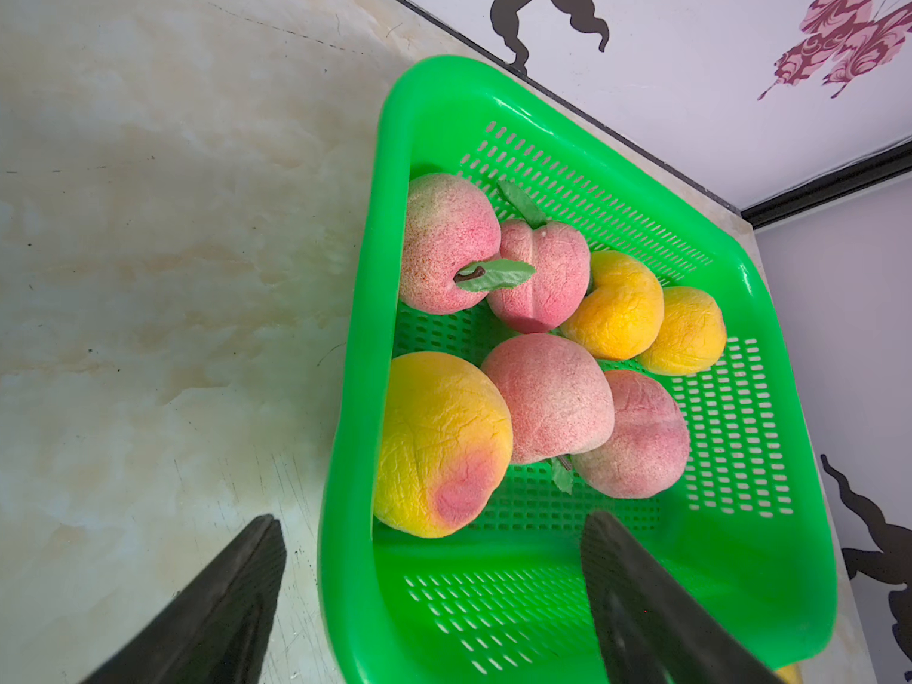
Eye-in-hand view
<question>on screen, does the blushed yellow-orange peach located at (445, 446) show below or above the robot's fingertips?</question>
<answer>above</answer>
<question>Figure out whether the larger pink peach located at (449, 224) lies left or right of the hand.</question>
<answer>right</answer>
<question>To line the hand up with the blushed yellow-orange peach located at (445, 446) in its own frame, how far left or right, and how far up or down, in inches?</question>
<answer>0.3 in right, 1.1 in down</answer>
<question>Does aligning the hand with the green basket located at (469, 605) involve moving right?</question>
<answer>yes</answer>
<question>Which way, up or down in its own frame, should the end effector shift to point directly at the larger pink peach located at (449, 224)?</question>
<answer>up</answer>
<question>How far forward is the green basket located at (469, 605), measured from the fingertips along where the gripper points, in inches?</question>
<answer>about 1.7 in</answer>
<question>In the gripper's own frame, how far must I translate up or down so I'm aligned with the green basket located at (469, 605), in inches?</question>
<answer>4.1 in down</answer>
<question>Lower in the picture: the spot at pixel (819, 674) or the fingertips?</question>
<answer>the spot at pixel (819, 674)</answer>
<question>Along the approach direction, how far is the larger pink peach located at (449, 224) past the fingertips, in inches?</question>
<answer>about 5.2 in</answer>
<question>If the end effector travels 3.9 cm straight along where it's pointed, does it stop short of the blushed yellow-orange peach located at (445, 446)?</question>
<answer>yes</answer>
